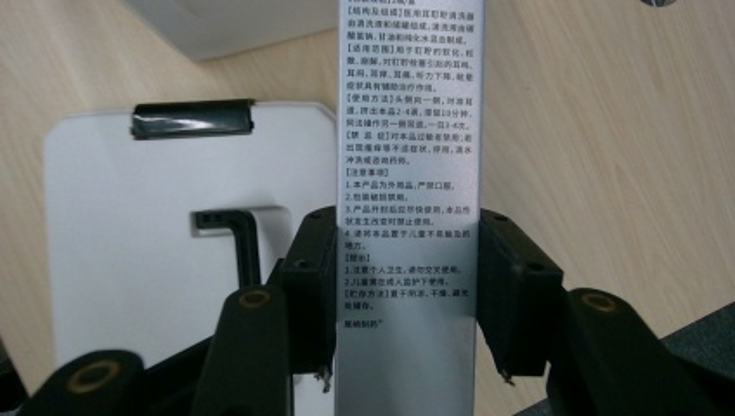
Quick one: depth of the box near <406, 174>? No need to be exact. Reply in plain English. Answer: The box near <406, 174> sits about 4 inches away.
Which is more close to camera, the surface at <399, 106> or the surface at <61, 247>? Reply in plain English. Answer: The surface at <399, 106>, by the look of it.
Which lies at the greater depth: the surface at <709, 266> or the surface at <35, 221>? Reply in plain English. Answer: The farther one is the surface at <709, 266>.
